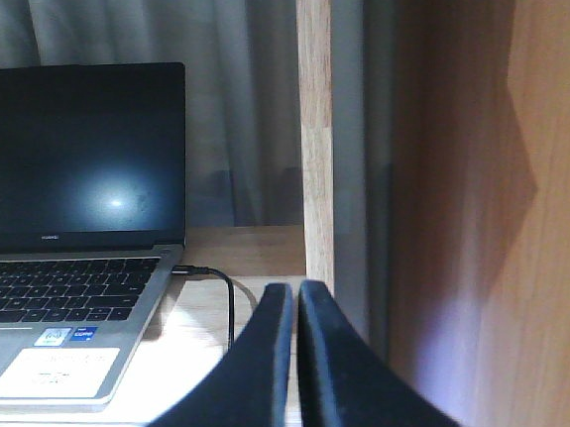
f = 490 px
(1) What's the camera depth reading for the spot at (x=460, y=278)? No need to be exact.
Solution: 53 centimetres
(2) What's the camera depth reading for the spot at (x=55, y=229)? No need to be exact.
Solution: 56 centimetres
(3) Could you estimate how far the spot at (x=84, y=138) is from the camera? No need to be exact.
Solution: 57 centimetres
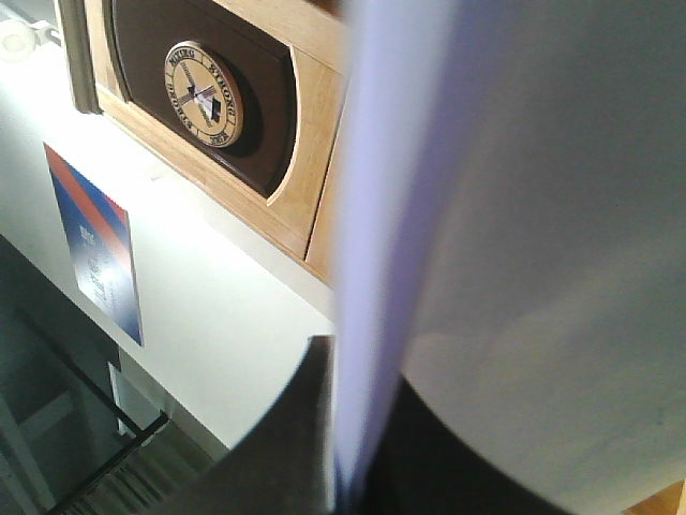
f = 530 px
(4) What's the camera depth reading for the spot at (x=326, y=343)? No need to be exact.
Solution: 11 centimetres
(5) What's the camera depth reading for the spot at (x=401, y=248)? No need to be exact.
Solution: 15 centimetres
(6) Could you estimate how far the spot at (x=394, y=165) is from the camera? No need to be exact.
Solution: 13 centimetres
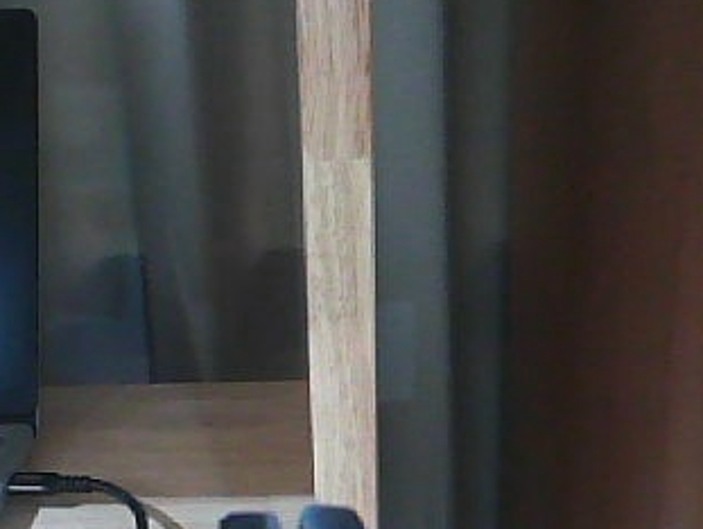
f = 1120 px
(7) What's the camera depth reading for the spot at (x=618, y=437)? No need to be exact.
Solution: 62 centimetres
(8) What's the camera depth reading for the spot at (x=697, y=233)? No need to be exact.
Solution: 51 centimetres
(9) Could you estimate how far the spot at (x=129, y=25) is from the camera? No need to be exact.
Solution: 66 centimetres
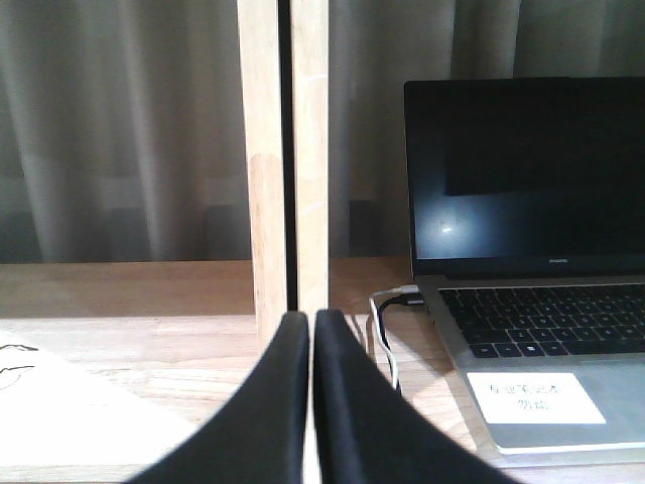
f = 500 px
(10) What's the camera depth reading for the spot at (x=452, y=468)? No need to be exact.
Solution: 6 centimetres
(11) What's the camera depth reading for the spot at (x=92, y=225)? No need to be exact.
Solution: 66 centimetres
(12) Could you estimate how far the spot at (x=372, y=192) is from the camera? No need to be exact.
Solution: 65 centimetres
